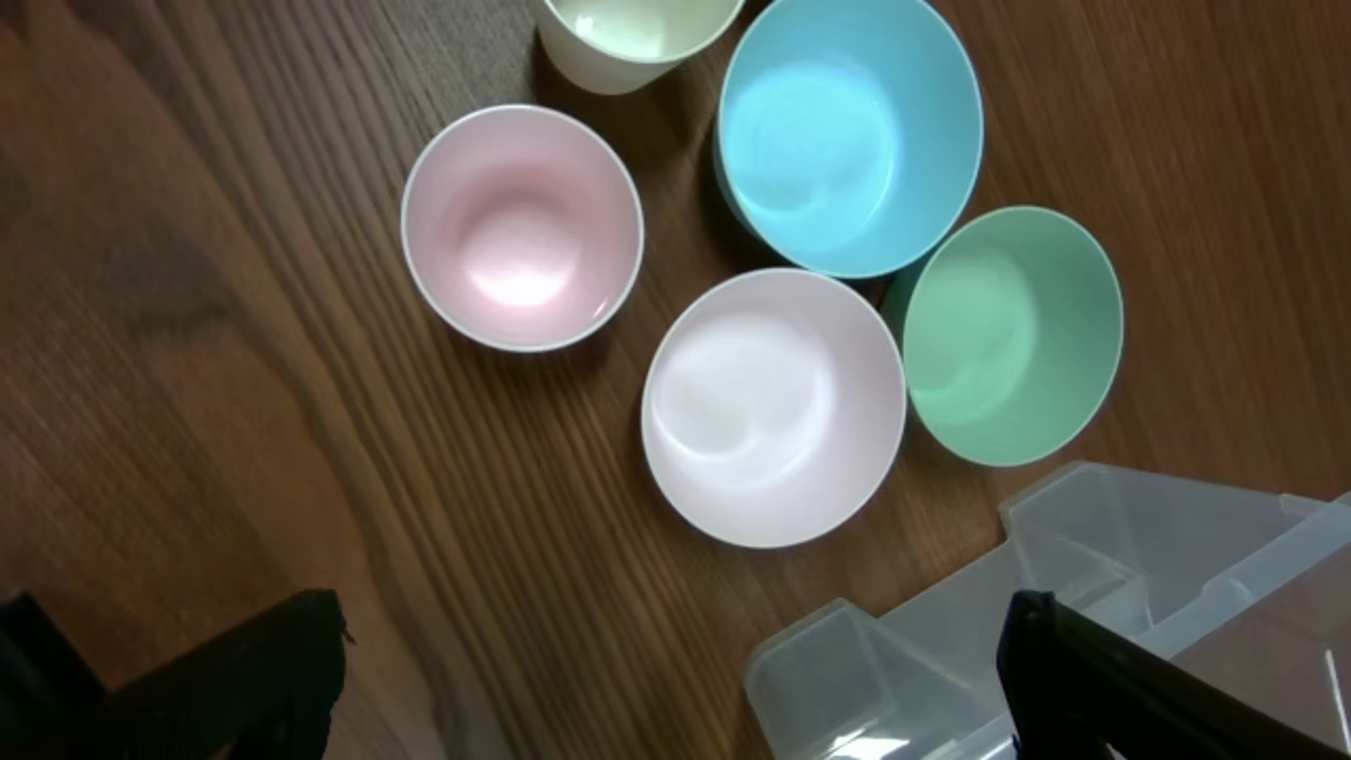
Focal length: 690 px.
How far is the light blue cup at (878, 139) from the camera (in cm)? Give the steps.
Actual size ≈ 11.4 cm
Endpoints: (718, 139), (982, 139)
Size in the image = 982 − 718 = 264 px
Depth = focal length × actual size / size in the image = 690 × 11.4 / 264 = 29.8 cm
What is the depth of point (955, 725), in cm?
25.3
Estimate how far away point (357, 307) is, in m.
0.286
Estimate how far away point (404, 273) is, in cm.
28.8
